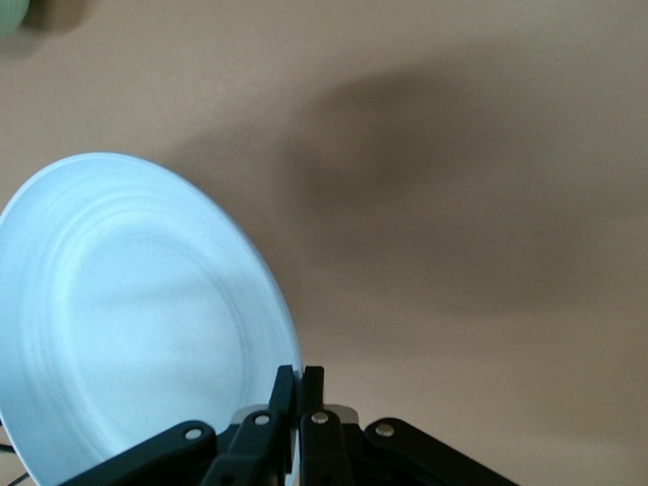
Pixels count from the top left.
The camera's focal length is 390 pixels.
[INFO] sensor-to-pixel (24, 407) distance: 234 mm
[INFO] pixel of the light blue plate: (133, 315)
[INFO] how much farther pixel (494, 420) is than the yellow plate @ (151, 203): no yellow plate in this image
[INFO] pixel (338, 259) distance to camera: 330 mm
